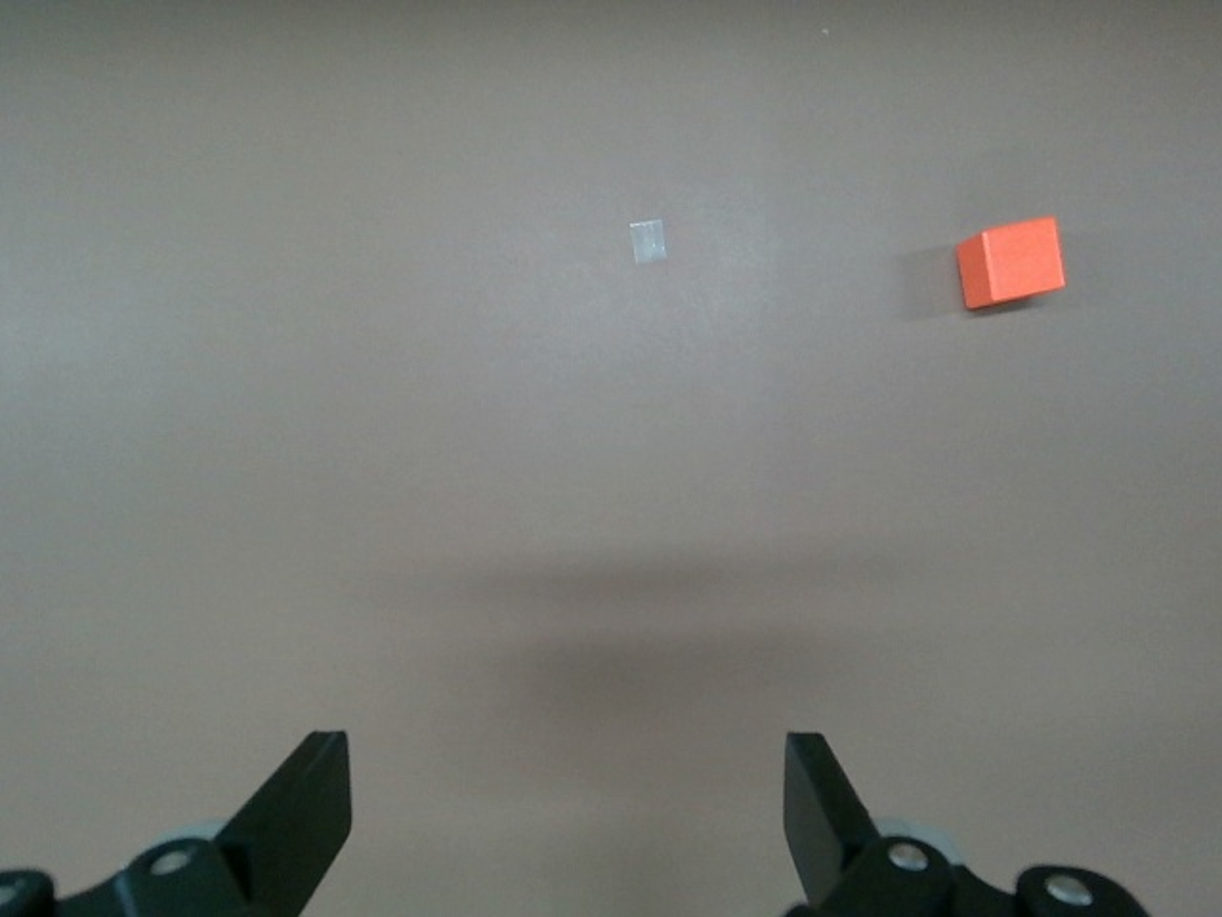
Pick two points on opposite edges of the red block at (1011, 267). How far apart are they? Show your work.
Physical size ≈ 4.8 cm
Edges: (1003, 227), (1017, 296)
Size in pixels = √((1017 − 1003)² + (296 − 227)²) = 70 px
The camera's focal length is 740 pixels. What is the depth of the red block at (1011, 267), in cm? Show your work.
Depth = focal length × physical size ÷ size in pixels = 740 × 4.8 ÷ 70 = 50.7 cm
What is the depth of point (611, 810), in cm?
60.2
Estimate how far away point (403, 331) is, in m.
0.57
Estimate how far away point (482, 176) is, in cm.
55.8
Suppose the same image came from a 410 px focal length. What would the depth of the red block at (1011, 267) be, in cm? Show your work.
Depth = focal length × physical size ÷ size in pixels = 410 × 4.8 ÷ 70 = 28.1 cm
